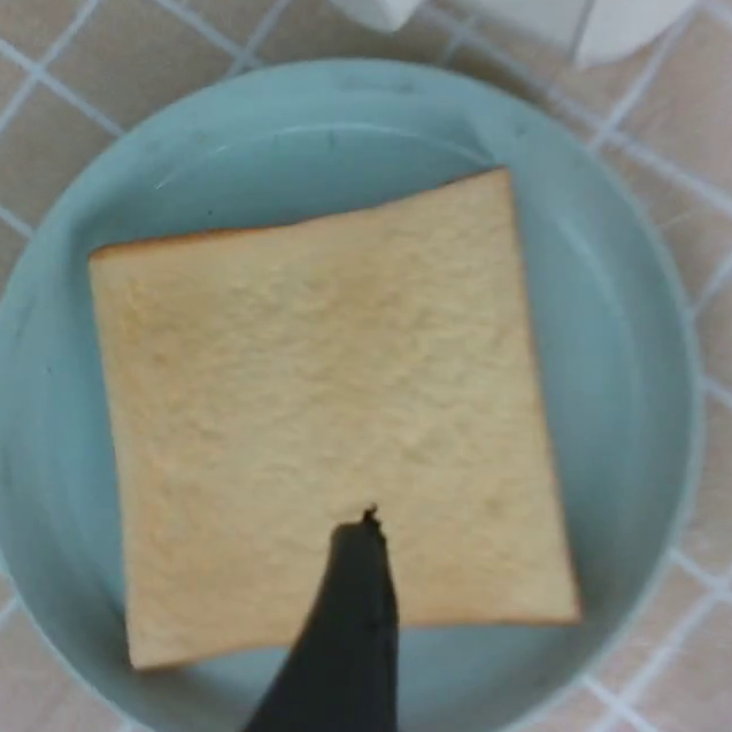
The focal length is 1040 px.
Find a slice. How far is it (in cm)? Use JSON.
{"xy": [322, 375], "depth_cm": 25.1}
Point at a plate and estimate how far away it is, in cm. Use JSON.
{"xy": [311, 139], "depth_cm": 28.9}
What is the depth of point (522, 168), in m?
0.27
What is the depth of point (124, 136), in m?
0.29
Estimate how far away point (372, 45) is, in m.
0.29
